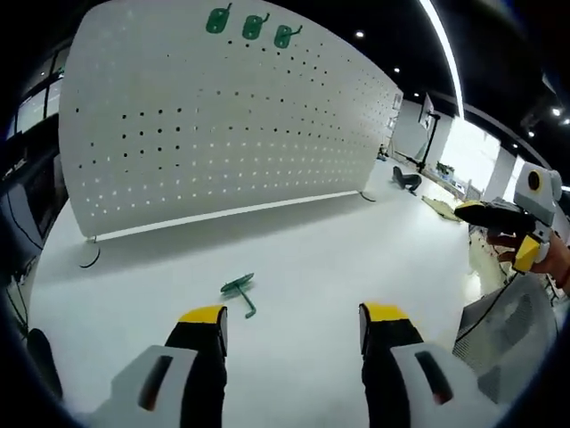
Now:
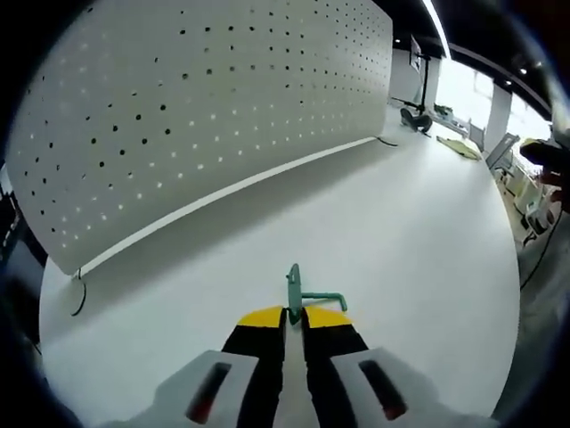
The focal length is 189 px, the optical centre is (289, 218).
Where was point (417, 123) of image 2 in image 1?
[405, 181]
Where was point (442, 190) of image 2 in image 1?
[400, 246]
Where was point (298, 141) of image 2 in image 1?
[283, 186]
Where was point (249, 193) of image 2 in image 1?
[235, 220]
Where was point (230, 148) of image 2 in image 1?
[228, 183]
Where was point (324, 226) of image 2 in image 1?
[281, 255]
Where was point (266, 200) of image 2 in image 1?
[246, 227]
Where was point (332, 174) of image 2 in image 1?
[303, 218]
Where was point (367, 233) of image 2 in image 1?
[312, 267]
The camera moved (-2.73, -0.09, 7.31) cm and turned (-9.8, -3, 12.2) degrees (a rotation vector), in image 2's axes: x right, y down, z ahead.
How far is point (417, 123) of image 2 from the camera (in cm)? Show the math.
Match in image 1: (405, 181)
Lens distortion: too large to triangulate
Depth ≈ 60.2 cm
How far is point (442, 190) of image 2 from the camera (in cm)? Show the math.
Match in image 1: (400, 246)
Lens distortion: too large to triangulate
Depth ≈ 26.0 cm
